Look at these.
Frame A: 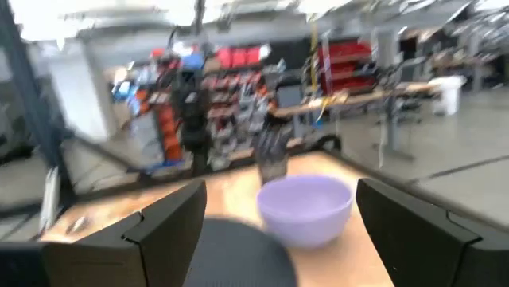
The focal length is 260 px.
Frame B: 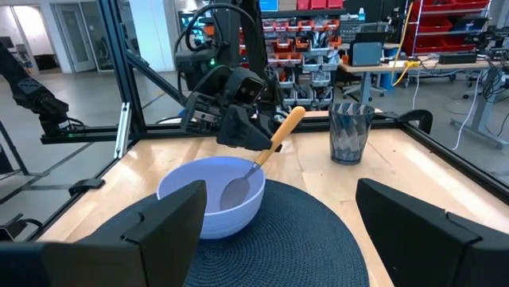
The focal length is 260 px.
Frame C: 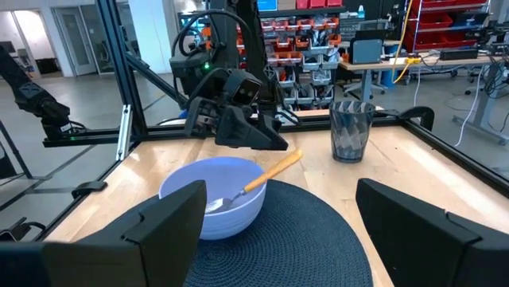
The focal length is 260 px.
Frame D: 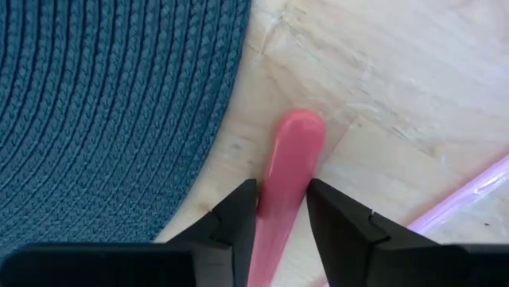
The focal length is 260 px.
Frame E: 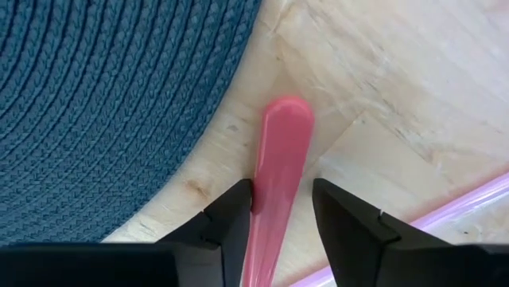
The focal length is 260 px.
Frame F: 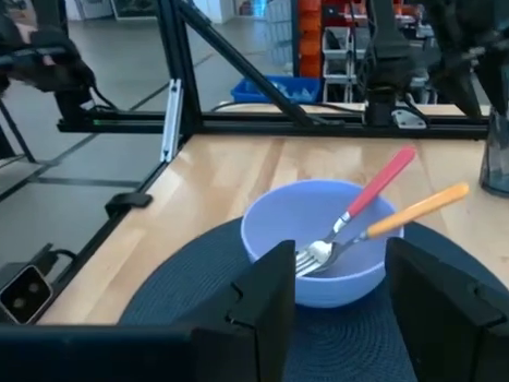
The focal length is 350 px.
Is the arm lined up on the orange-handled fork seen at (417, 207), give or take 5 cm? no
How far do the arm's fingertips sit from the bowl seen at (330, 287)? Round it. roughly 18 cm
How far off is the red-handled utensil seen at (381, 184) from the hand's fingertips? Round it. roughly 26 cm
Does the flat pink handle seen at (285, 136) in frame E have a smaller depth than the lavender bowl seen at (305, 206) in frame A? yes
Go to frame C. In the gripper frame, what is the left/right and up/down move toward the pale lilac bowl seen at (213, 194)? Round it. 8 cm left, then 17 cm down
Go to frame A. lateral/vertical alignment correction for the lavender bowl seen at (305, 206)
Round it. 8 cm right, then 20 cm down
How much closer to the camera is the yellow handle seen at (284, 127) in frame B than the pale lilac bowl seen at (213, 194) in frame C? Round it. 9 cm
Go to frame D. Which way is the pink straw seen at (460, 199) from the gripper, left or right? right
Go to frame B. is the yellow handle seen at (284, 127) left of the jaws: no
